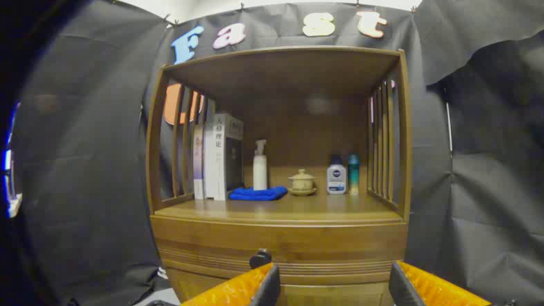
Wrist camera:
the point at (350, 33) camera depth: 44 inches
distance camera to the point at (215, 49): 51 inches
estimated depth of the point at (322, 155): 29 inches
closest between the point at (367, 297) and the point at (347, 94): the point at (367, 297)
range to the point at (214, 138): 25 inches
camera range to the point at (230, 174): 26 inches
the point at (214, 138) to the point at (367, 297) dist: 24 inches
